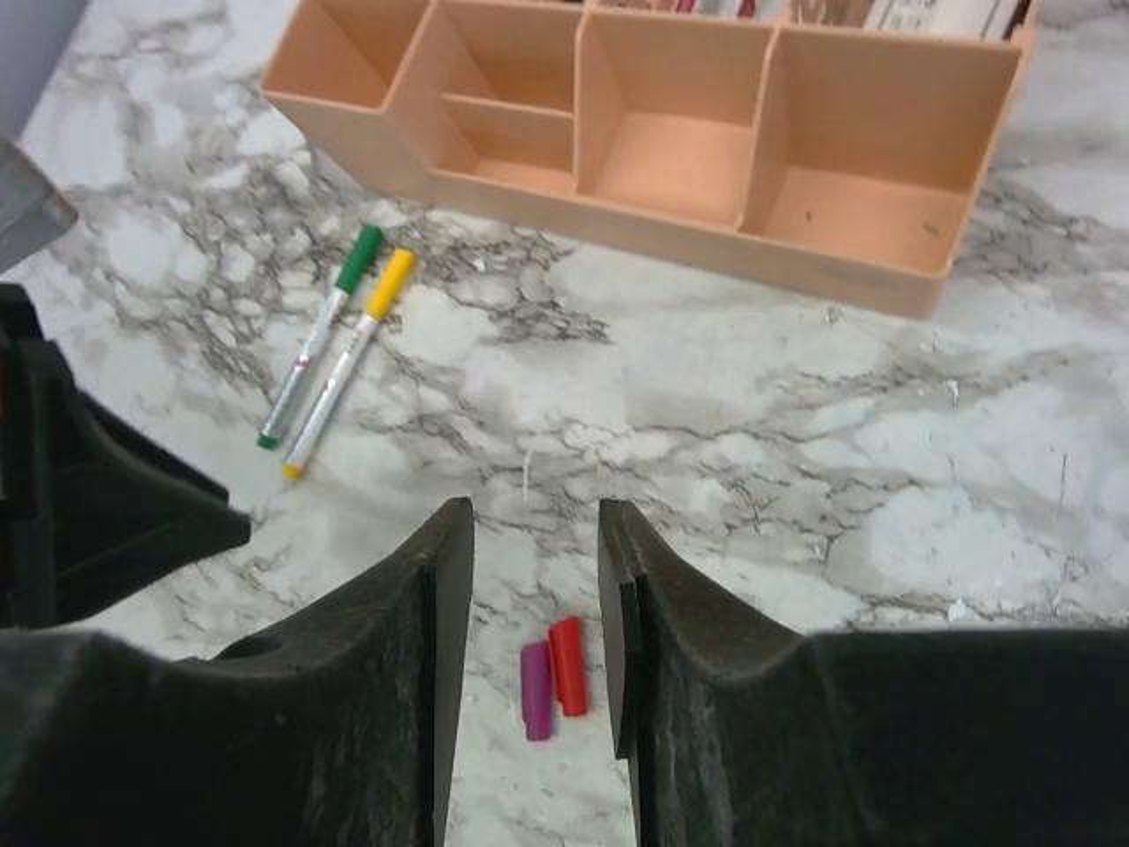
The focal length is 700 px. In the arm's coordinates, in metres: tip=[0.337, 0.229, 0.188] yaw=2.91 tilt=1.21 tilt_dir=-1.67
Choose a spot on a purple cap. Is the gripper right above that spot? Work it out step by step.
Purple cap: pixel (535, 653)
Where the gripper would land: (678, 580)
Error right in the picture ≈ -0.065 m
Error up in the picture ≈ -0.031 m
Picture right, in the arm's axes = (cos(yaw), sin(yaw)) = (cos(2.91), sin(2.91)) = (-0.973, 0.230)
Picture up, in the arm's axes = (-sin(yaw), cos(yaw)) = (-0.230, -0.973)
Move = error right * picture right + error up * picture up = -0.065 * (-0.973, 0.230) + (-0.031) * (-0.230, -0.973) = (0.070, 0.015) m
Target = tip + move = (0.337, 0.229) + (0.070, 0.015) = (0.407, 0.244) m
Distance to move = sqrt(0.070^2 + 0.015^2) = 0.072 m
Lined up (within 0.02 m)? 0.072 >= 0.02, so no
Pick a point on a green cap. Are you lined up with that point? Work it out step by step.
Green cap: pixel (371, 237)
Where the gripper would land: (678, 580)
Error right in the picture ≈ -0.162 m
Error up in the picture ≈ 0.197 m
Picture right, in the arm's axes = (cos(yaw), sin(yaw)) = (cos(2.91), sin(2.91)) = (-0.973, 0.230)
Picture up, in the arm's axes = (-sin(yaw), cos(yaw)) = (-0.230, -0.973)
Move = error right * picture right + error up * picture up = -0.162 * (-0.973, 0.230) + 0.197 * (-0.230, -0.973) = (0.112, -0.229) m
Target = tip + move = (0.337, 0.229) + (0.112, -0.229) = (0.449, 0.000) m
Distance to move = sqrt(0.112^2 + (-0.229)^2) = 0.255 m
Lined up (within 0.02 m)? 0.255 >= 0.02, so no
